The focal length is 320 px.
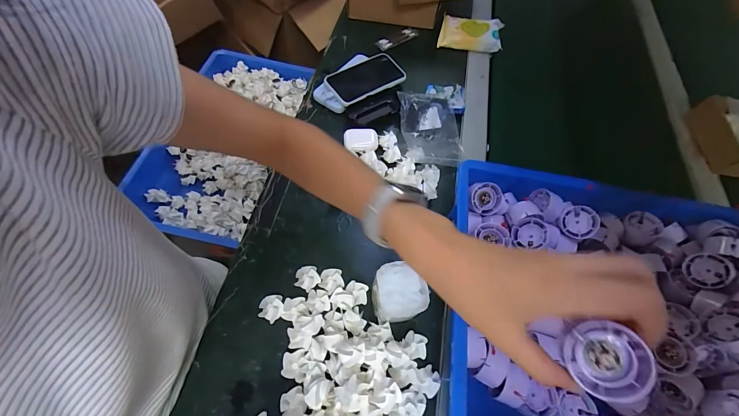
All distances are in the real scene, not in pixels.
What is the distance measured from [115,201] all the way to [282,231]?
24.2 centimetres

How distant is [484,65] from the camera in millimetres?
703

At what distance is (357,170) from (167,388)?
1.077 feet

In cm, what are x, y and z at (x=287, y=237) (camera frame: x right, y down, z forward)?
(-12.3, 4.4, 47.2)

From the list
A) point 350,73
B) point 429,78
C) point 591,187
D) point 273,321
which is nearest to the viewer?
point 273,321

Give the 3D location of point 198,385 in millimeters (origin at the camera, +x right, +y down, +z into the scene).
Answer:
(-203, 211, 377)

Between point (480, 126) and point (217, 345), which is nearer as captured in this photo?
point (217, 345)

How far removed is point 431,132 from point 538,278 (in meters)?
0.427

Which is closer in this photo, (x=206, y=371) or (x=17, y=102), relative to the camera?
(x=17, y=102)

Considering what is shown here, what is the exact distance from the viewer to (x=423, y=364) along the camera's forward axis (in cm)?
39.9

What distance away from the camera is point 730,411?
0.346 m

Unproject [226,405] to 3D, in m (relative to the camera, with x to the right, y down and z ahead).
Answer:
(-0.167, 0.231, 0.369)

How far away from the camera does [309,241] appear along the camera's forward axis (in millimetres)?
475

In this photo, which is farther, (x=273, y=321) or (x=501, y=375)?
(x=273, y=321)

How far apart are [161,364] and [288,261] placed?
0.182 m

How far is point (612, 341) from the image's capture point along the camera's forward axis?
20.2cm

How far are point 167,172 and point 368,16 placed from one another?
1.999 feet

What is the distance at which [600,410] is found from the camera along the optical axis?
0.380 metres

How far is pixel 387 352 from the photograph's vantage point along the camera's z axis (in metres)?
0.380

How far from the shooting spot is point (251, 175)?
73.4cm

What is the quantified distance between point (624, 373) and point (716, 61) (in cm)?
165.1

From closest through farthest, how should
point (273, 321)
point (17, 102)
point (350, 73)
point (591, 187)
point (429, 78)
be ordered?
1. point (17, 102)
2. point (273, 321)
3. point (591, 187)
4. point (350, 73)
5. point (429, 78)

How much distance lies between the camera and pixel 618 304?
0.586ft
